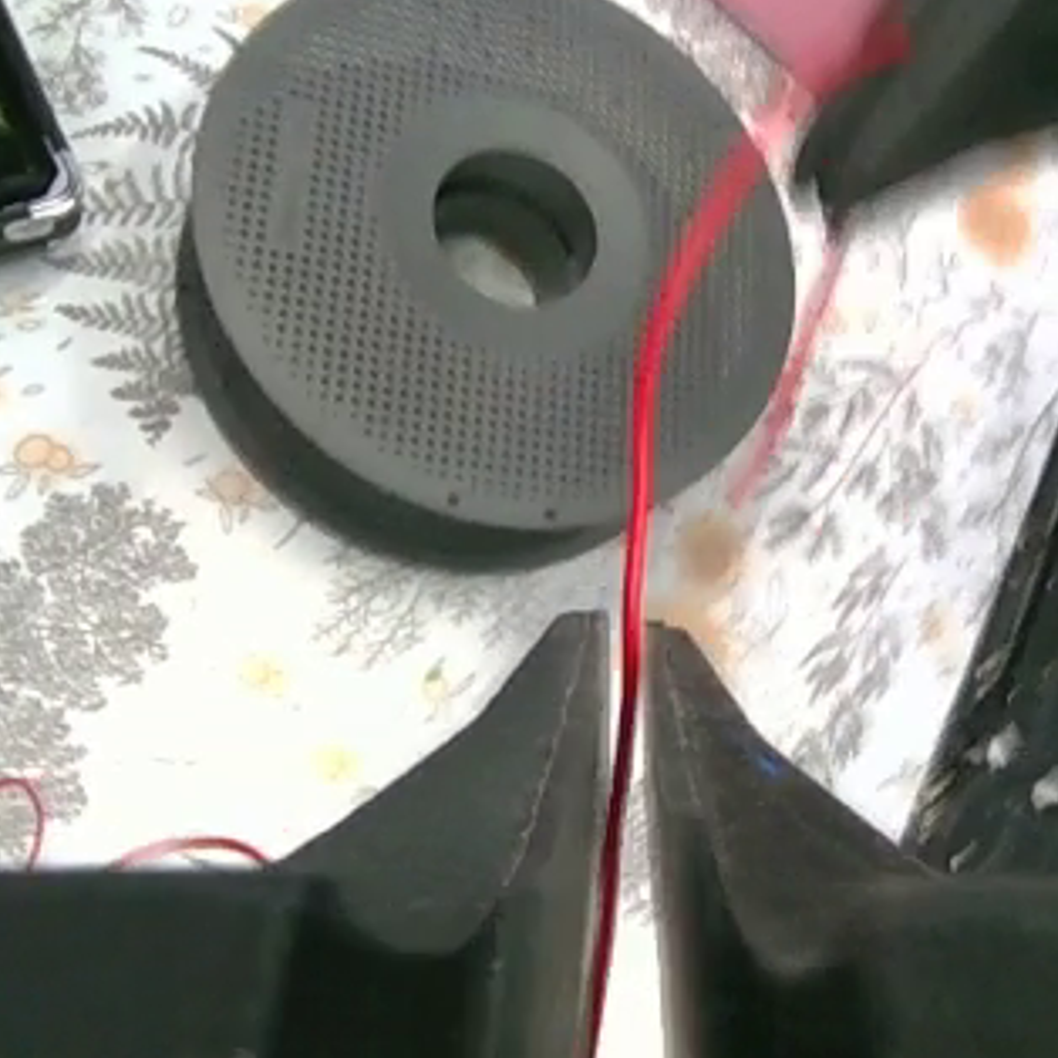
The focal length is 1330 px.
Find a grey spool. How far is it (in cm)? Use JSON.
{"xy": [426, 109], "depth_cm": 42.0}
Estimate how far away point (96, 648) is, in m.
0.400
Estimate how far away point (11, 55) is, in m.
0.408
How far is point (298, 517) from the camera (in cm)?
43.5
